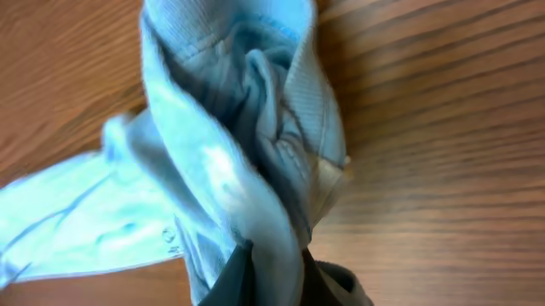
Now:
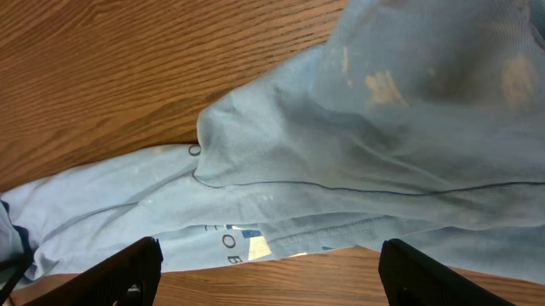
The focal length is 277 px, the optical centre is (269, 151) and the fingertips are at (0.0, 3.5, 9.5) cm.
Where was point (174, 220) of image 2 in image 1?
[106, 222]
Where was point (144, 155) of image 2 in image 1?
[79, 159]
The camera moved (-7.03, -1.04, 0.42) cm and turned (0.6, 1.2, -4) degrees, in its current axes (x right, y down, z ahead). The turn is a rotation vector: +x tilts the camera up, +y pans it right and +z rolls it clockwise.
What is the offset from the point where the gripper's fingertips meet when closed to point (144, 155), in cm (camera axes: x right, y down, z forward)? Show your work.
In image 1: (79, 159)
Lens distortion: small
With the camera's turn undone = (79, 159) rotated by (-0.6, -1.2, 4) degrees = (70, 148)
Disparity in x = 70 - 144 = -74 px
Pixels from centre = 70 - 269 = -199 px
Depth = (focal length * move right - pixels from centre * move ahead) / disparity = (277 * (-7.03) - (-199) * 0.42) / (-74) = (-1947.31 - (-83.58)) / (-74) = -1863.73 / (-74) = 25.2 cm
Right of the camera = (x - centre x) * depth / focal length = (144 - 269) * 25.2 / 277 = -11.4 cm
Down from the camera = (y - centre y) * depth / focal length = (155 - 151) * 25.2 / 277 = 0.4 cm
Offset = (right, down, depth) - fingertips = (-11.4, 0.4, 25.2) - (0.0, 3.5, 9.5) = (-11.4, -3.1, 15.7) cm
Between the fingers? no
